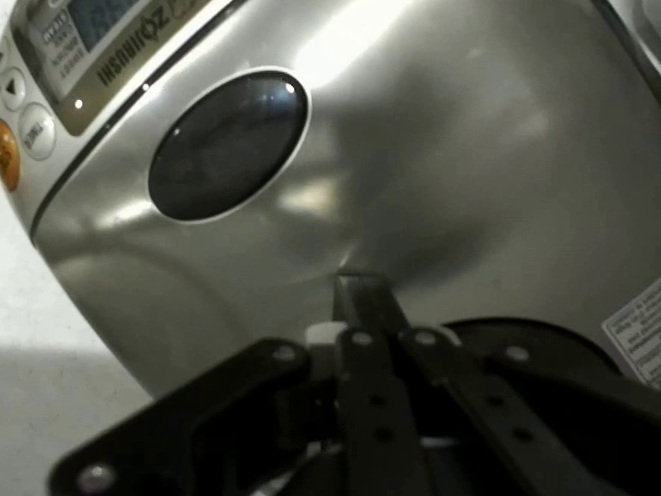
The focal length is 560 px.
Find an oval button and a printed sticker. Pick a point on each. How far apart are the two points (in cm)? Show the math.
Oval button: pixel (227, 146), depth ~ 16.6 cm
Printed sticker: pixel (660, 332), depth ~ 18.1 cm
Difference in the image plane ~ 15.1 cm
Depth difference = 18.1 - 16.6 = 1.5 cm
Total distance = sqrt(difference in the image plane**2 + depth difference**2) = sqrt(15.1**2 + 1.5**2) = 15.2 cm
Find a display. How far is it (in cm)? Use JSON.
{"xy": [109, 13], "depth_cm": 18.0}
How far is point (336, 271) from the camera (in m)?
0.17
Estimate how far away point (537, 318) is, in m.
0.17
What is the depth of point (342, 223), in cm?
16.7
